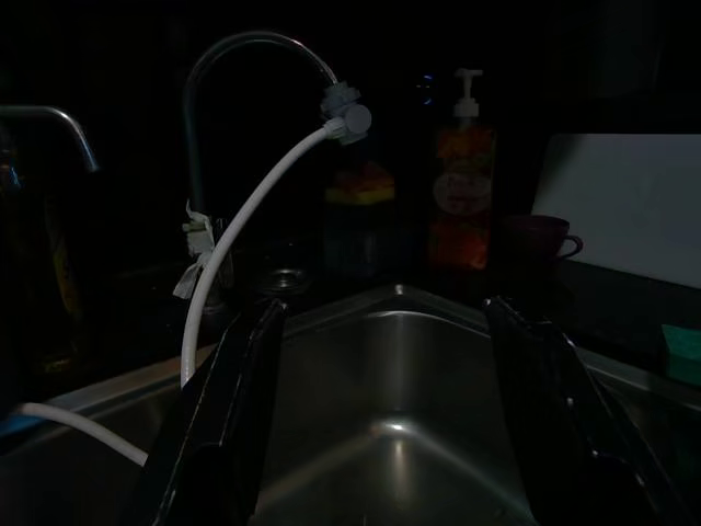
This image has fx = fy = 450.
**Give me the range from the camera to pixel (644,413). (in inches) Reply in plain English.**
Approximately 15.3 in.

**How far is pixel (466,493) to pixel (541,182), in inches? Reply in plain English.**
Best guess: 18.8 in.

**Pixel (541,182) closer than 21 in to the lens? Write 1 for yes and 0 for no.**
0

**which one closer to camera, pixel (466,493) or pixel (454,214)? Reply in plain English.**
Pretty sure it's pixel (466,493).

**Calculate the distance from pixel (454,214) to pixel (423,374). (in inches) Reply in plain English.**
8.7 in or so.

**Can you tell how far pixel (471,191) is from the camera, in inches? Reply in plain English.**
23.2 in from the camera.

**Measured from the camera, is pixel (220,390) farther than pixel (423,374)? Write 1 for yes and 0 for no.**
0

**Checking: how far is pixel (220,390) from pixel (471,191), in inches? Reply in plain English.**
About 22.2 in.

